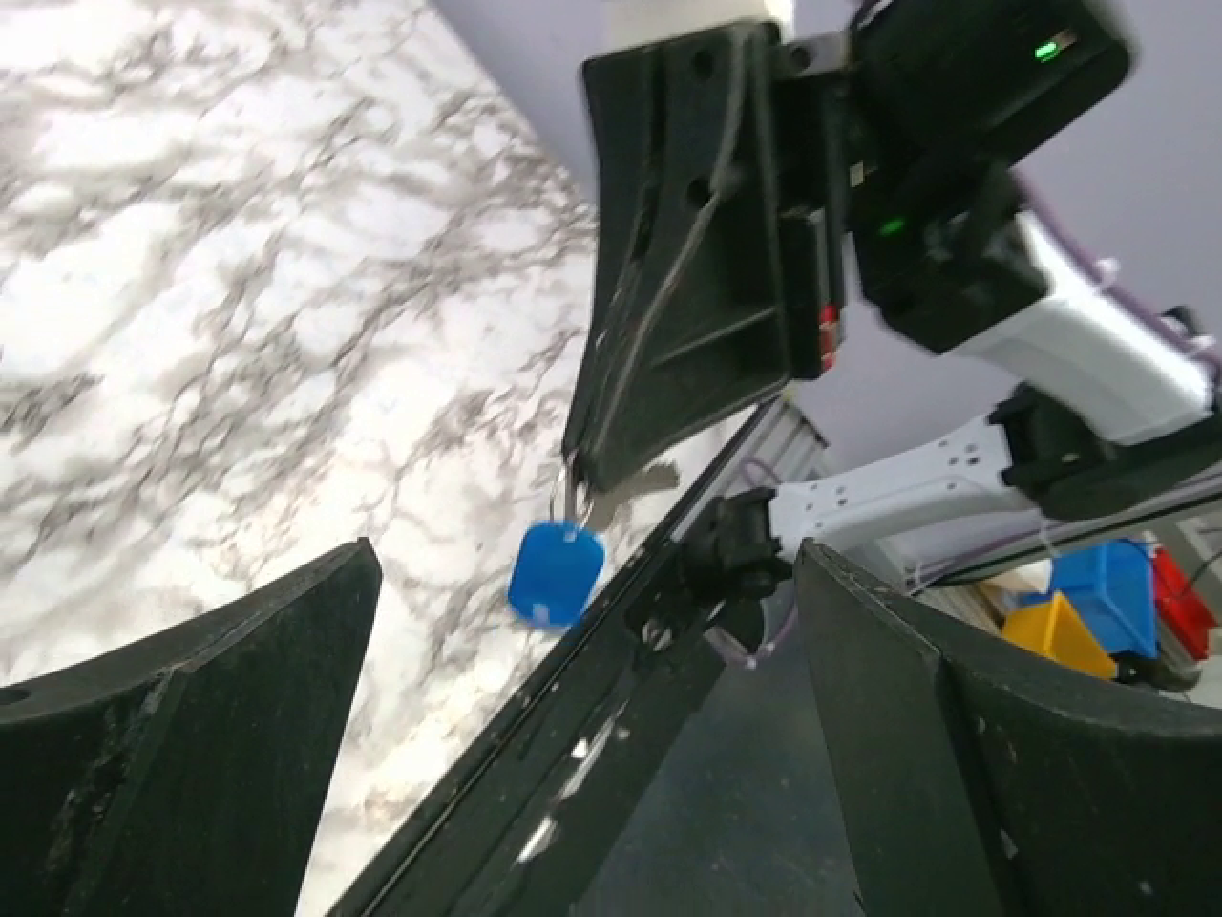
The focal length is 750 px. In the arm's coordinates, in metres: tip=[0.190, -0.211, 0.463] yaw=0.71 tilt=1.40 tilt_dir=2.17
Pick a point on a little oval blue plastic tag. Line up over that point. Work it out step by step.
Little oval blue plastic tag: at (556, 575)
Spot straight below the gripper: (229, 773)
Offset right in the picture ≈ 0.016 m
Offset up in the picture ≈ 0.014 m
Picture right, in the arm's axes = (cos(yaw), sin(yaw)) = (cos(0.71), sin(0.71)) = (0.758, 0.652)
Picture up, in the arm's axes = (-sin(yaw), cos(yaw)) = (-0.652, 0.758)
Move = offset right × picture right + offset up × picture up = 0.016 × (0.758, 0.652) + 0.014 × (-0.652, 0.758) = (0.003, 0.021) m
Target = tip + move = (0.190, -0.211) + (0.003, 0.021) = (0.193, -0.190) m
Length of the move = √(0.003² + 0.021²) = 0.021 m
Lined up already (within 0.02 m)? 0.021 ≥ 0.02, so no
